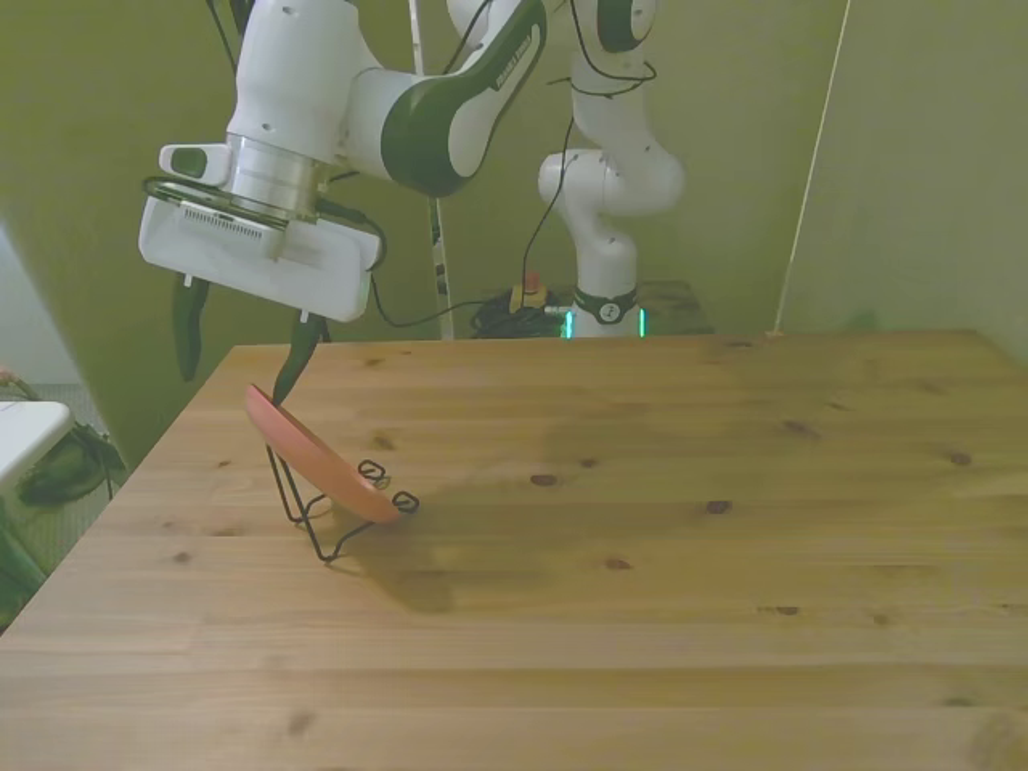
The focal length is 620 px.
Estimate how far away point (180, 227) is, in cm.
53.5
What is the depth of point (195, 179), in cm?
51.1
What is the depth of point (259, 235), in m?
0.535
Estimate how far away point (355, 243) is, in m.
0.529
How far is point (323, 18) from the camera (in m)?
0.480
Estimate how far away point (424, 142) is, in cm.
51.6
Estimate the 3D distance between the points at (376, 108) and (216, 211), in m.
0.163
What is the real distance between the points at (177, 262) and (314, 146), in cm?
16.0
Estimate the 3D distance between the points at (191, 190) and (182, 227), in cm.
3.6
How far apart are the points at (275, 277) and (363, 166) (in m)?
0.132
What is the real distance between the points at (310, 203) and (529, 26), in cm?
27.7
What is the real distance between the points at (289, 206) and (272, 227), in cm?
3.0
